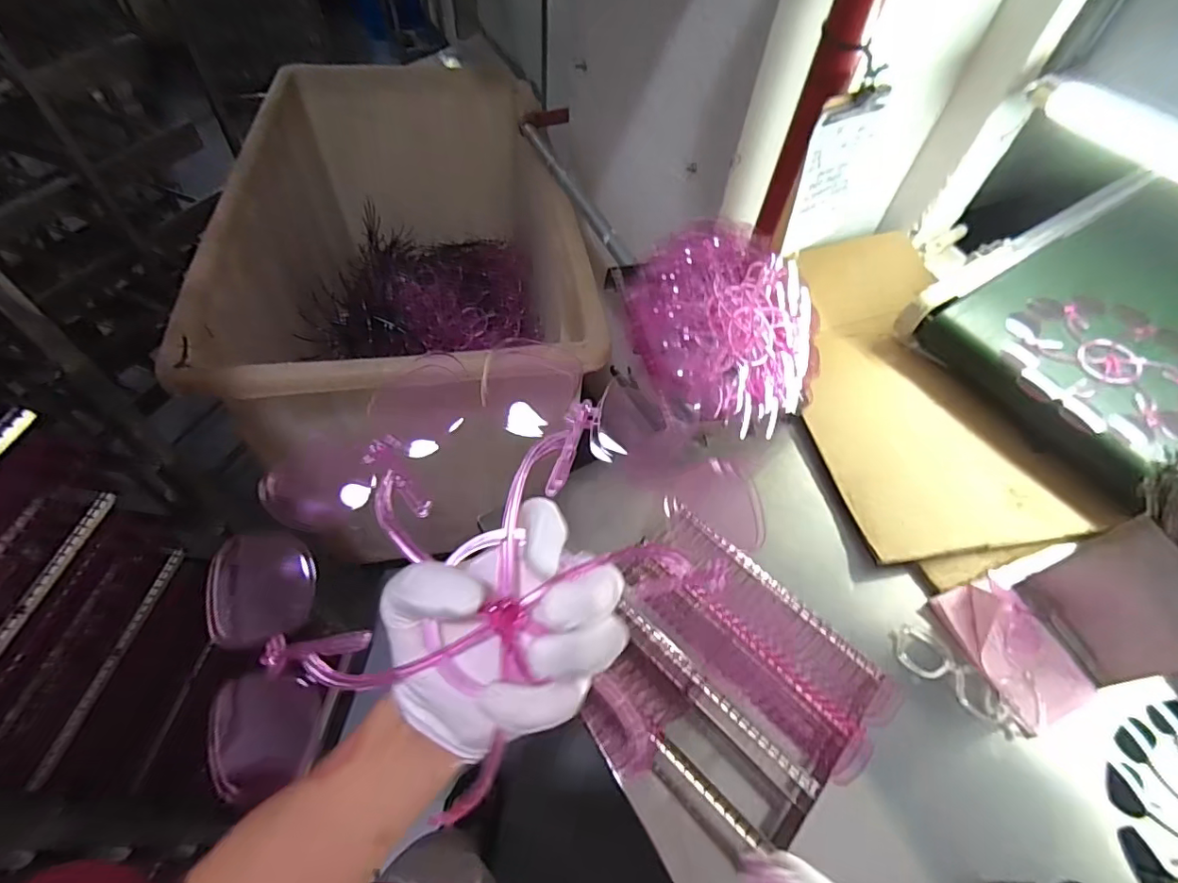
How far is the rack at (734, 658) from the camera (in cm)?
61.5
